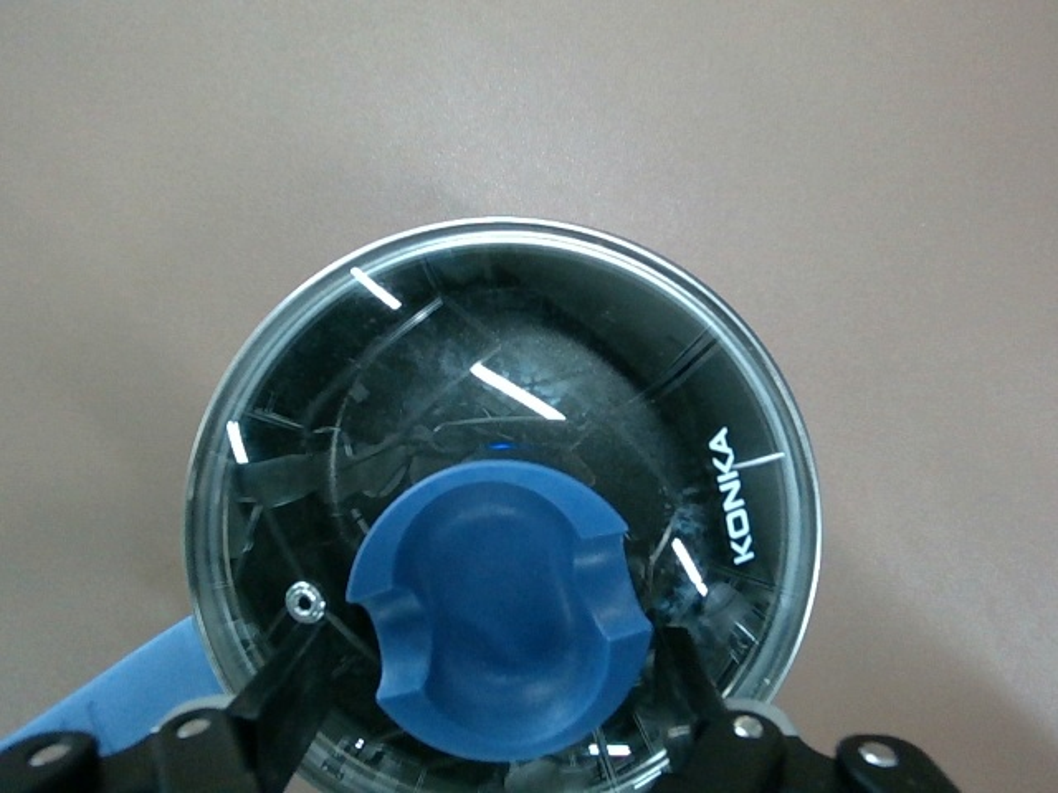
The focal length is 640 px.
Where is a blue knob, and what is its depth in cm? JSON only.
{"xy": [490, 579], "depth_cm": 13.4}
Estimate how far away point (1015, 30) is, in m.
0.247
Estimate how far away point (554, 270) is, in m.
0.176
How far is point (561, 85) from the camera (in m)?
0.247
